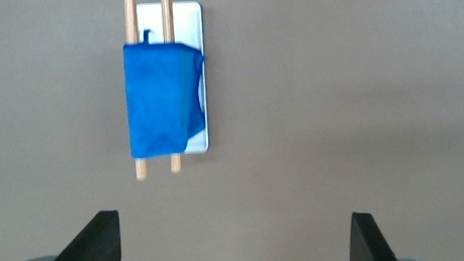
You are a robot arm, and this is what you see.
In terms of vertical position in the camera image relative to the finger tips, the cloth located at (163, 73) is further up.
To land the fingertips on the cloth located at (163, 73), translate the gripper 11.6 cm to the left, 5.1 cm up and 35.0 cm forward.
